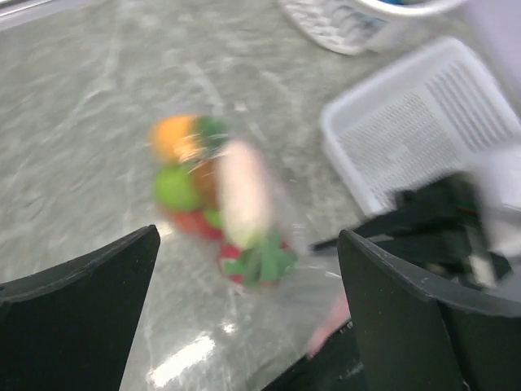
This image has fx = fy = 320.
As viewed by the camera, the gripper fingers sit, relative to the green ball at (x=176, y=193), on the right.
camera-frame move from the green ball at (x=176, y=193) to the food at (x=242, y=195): 8.5 cm to the right, 0.2 cm down and 5.0 cm back
